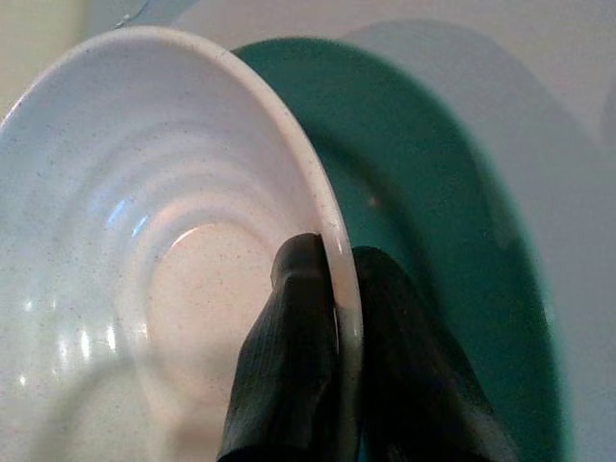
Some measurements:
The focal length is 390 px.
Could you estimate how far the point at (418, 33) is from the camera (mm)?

128 millimetres

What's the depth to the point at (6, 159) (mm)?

131 millimetres

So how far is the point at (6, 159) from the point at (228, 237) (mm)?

79 millimetres

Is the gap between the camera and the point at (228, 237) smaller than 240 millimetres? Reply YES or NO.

YES

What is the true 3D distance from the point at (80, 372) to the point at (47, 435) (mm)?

22 millimetres

